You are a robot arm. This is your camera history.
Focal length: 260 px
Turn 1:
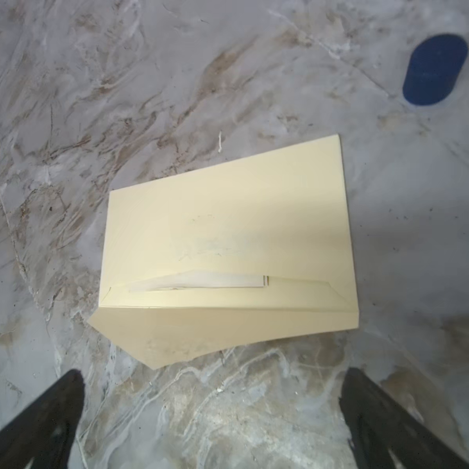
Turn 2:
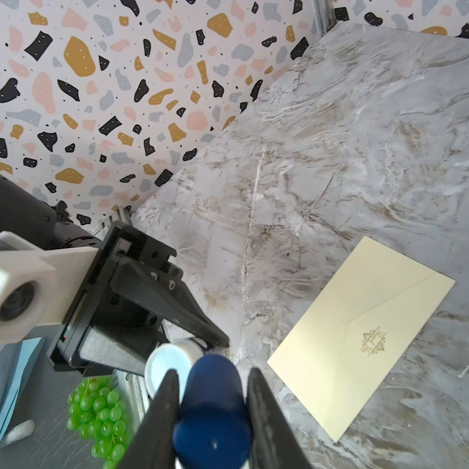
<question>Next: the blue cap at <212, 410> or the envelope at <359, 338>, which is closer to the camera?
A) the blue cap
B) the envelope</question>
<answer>A</answer>
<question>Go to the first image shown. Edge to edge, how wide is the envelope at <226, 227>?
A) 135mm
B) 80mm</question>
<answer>A</answer>
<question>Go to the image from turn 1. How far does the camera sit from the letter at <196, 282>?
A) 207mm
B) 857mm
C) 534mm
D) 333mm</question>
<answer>A</answer>
